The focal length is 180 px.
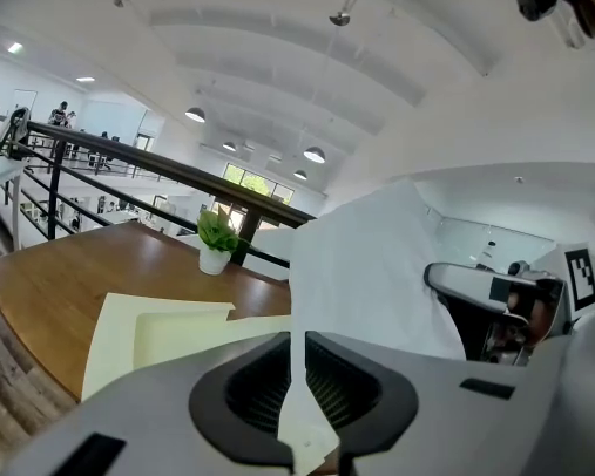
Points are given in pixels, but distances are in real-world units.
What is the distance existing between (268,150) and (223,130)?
1.69 meters

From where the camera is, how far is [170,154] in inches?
173.75

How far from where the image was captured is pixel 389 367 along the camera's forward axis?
0.189 feet

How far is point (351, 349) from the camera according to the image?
7.7 cm

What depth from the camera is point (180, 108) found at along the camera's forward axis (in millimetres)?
3750

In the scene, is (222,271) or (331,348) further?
(222,271)

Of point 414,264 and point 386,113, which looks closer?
point 414,264

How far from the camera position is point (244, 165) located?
230.74 inches

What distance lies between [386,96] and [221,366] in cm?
394.5

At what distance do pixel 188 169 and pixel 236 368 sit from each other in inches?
30.42

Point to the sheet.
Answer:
(369, 267)

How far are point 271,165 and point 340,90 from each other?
352.3cm

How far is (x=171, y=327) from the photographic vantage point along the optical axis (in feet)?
0.86

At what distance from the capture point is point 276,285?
65.0 centimetres

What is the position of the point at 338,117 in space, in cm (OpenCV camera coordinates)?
(93.4, -277.4, 362.8)

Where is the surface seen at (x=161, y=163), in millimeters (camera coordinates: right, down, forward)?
(-560, -316, 604)

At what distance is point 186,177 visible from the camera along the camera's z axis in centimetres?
62.7
